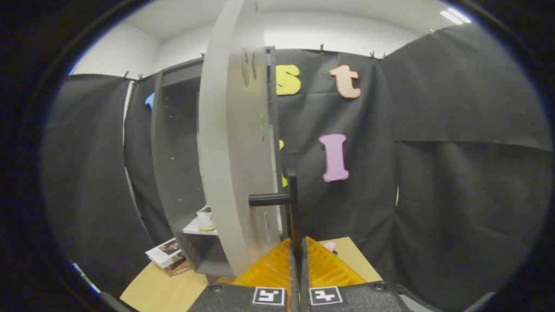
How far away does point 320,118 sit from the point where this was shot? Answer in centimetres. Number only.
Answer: 84
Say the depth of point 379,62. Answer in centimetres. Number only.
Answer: 86
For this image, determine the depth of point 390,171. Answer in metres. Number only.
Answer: 0.84
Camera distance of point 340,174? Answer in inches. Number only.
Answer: 33
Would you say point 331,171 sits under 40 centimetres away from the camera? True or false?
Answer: False.
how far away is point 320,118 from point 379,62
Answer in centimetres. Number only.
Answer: 68
